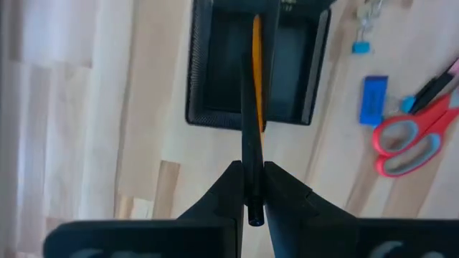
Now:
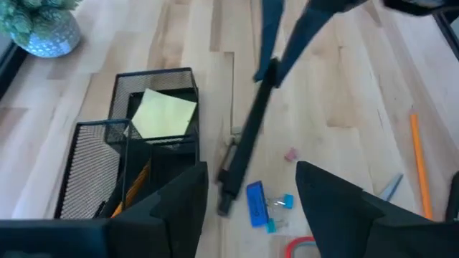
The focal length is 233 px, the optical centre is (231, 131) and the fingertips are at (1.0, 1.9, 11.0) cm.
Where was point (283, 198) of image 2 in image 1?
[404, 101]
